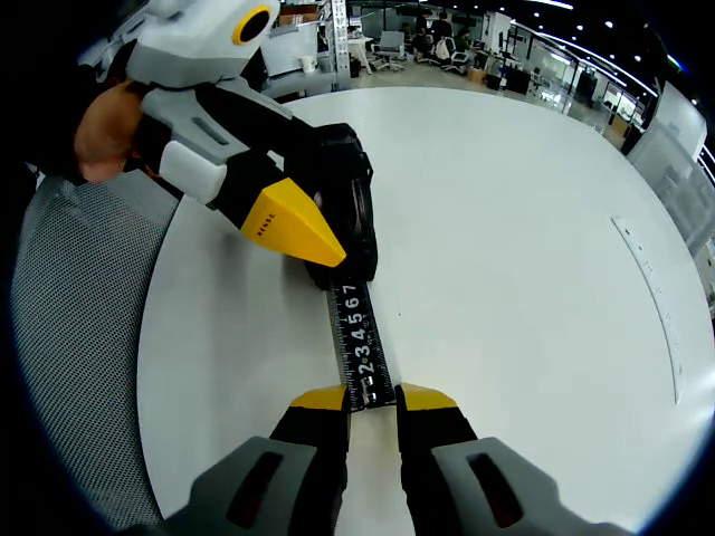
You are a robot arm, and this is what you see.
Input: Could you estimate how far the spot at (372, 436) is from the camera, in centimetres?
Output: Approx. 11.0 cm.
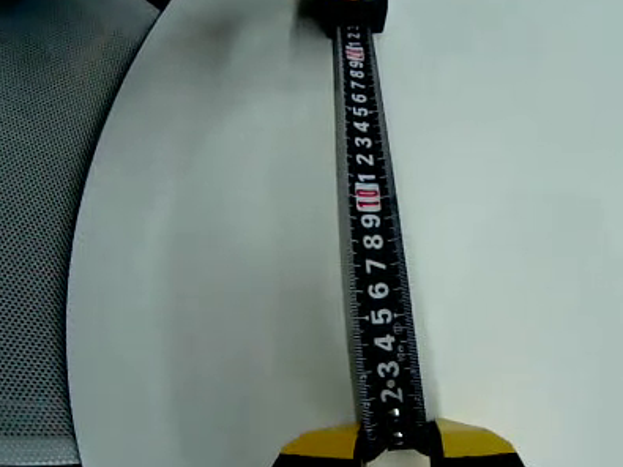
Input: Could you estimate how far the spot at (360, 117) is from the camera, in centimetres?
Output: Approx. 14.7 cm.
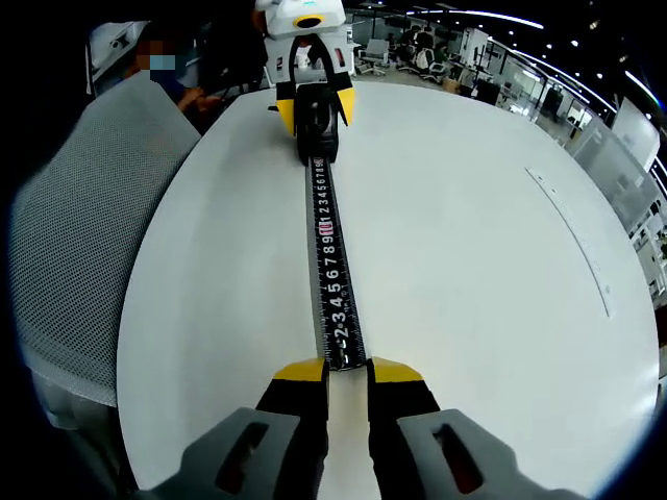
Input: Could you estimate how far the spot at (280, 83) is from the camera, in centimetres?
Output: Approx. 18.5 cm.
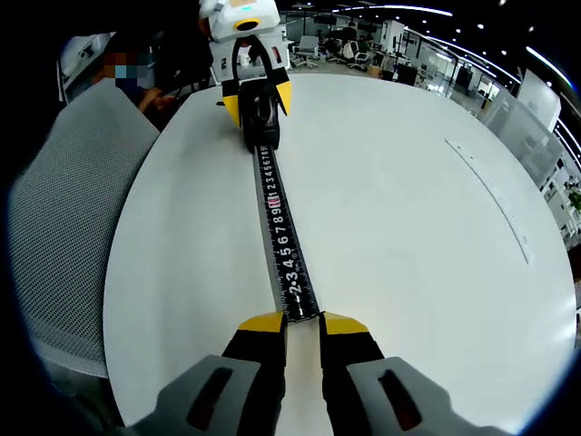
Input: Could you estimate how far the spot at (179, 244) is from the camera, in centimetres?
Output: Approx. 15.8 cm.
